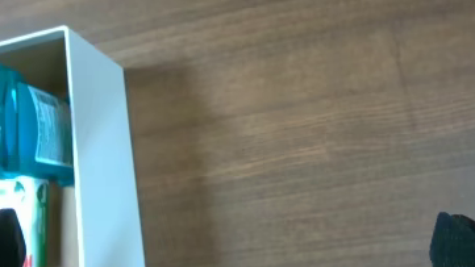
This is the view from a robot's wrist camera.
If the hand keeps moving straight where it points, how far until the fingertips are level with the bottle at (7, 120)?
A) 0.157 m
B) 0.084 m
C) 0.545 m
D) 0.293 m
A

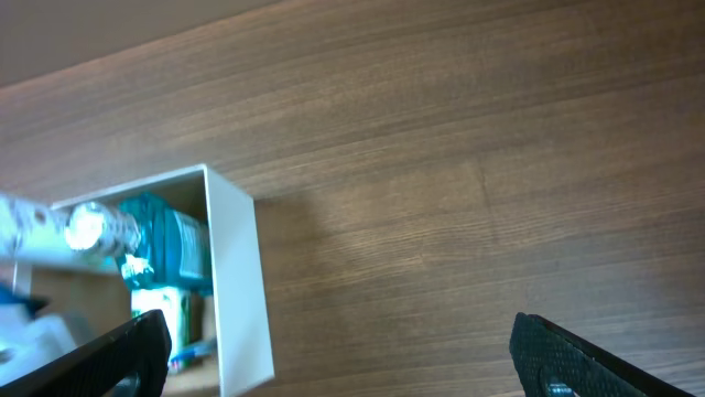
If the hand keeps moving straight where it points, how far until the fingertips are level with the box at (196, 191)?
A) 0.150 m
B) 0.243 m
B

